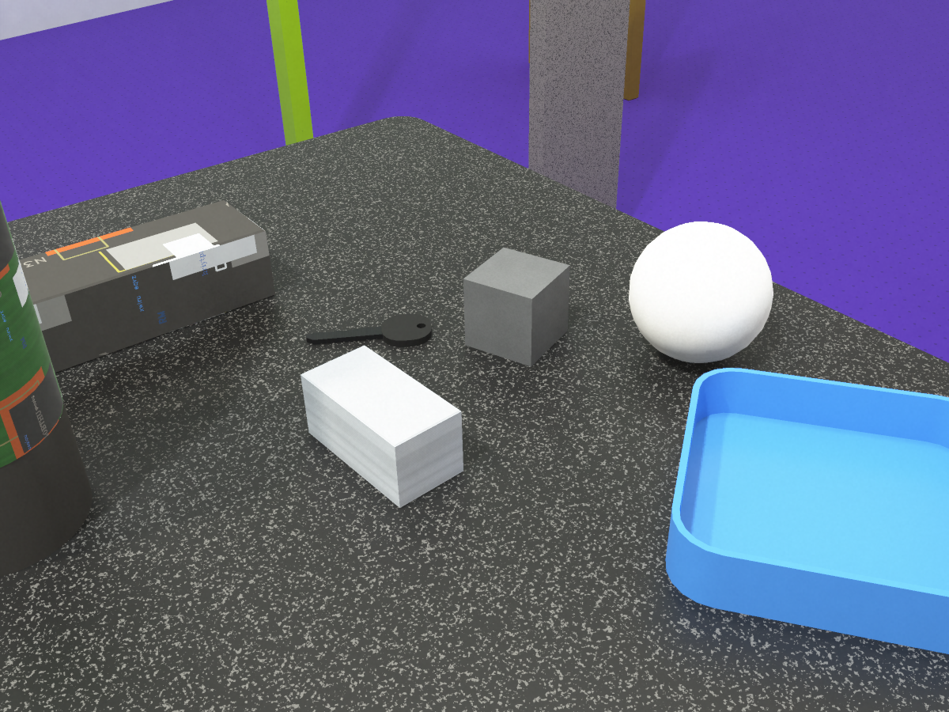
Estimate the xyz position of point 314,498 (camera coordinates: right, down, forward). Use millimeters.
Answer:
(-56, 49, 336)

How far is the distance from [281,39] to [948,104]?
164.9cm

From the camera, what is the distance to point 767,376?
354 mm

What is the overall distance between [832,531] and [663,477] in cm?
5.8

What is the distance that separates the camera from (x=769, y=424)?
36.0 centimetres

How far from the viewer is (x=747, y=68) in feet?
8.722

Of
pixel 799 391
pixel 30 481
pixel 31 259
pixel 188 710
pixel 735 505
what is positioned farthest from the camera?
pixel 31 259

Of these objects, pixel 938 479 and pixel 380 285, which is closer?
pixel 938 479

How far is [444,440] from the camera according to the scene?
33.1cm

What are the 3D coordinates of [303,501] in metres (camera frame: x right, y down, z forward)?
(-0.059, 0.050, 0.335)

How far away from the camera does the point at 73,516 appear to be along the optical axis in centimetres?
32.2

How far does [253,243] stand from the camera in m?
0.434

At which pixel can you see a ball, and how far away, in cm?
(701, 292), 36.4 cm

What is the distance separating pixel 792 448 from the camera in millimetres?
349

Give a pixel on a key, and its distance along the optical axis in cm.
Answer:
(389, 331), 41.9 cm

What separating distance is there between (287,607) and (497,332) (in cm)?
15.2

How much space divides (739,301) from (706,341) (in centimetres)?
2.0

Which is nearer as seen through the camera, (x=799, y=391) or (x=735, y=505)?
(x=735, y=505)

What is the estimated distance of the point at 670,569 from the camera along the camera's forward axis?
0.985 ft
